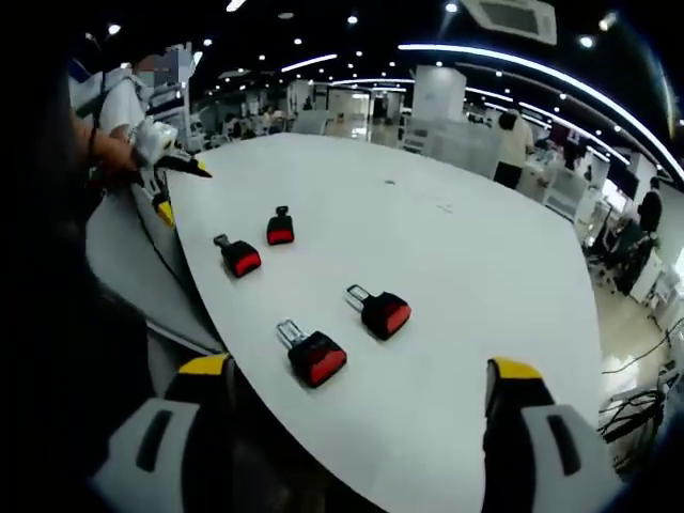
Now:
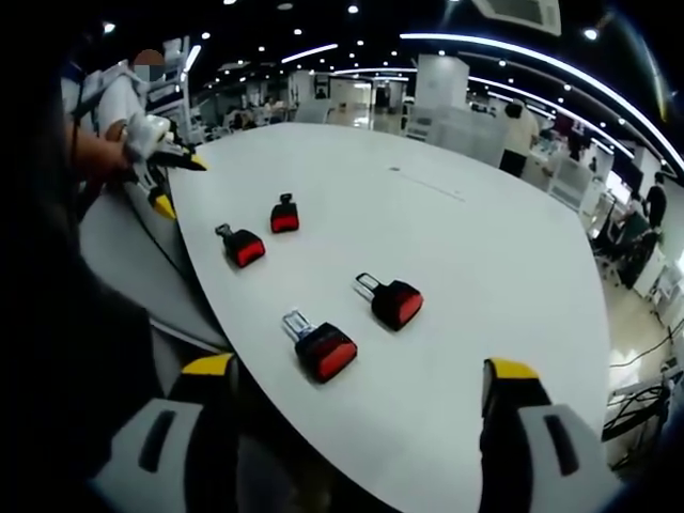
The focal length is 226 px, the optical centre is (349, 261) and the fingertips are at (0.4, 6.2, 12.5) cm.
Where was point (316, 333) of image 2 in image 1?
[308, 341]
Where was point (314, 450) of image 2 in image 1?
[307, 453]
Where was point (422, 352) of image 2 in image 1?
[410, 360]
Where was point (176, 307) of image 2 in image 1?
[175, 313]
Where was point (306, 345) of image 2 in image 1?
[299, 352]
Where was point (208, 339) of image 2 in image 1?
[206, 345]
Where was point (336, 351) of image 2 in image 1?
[326, 358]
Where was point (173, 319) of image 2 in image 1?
[172, 324]
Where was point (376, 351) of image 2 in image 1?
[365, 358]
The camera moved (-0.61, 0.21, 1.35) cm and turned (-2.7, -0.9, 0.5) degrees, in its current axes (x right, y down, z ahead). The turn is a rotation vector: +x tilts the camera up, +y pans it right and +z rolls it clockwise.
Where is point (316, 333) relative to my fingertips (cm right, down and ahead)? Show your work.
Same point in image 1: (308, 341)
Lens distortion: small
With the camera's turn undone = (308, 341) rotated by (2.7, 0.9, -0.5) degrees = (313, 329)
Parallax in y = 329 - 333 = -4 px, too small to triangulate
Depth by eye ≈ 21.1 cm
Right of the camera ≈ -3.2 cm
Down from the camera ≈ 7.1 cm
Offset = (right, down, depth) - fingertips = (-3.2, 7.1, 21.1) - (0.4, 6.2, 12.5) = (-3.6, 0.9, 8.6) cm
Is that point where the fingertips would close? no
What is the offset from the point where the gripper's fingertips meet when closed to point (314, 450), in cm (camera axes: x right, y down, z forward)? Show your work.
Same point in image 1: (307, 453)
Lens distortion: too large to triangulate
Depth by eye ≈ 14.8 cm
Right of the camera ≈ -3.1 cm
Down from the camera ≈ 17.0 cm
Offset = (right, down, depth) - fingertips = (-3.1, 17.0, 14.8) - (0.4, 6.2, 12.5) = (-3.5, 10.8, 2.3) cm
Is that point where the fingertips would close? no
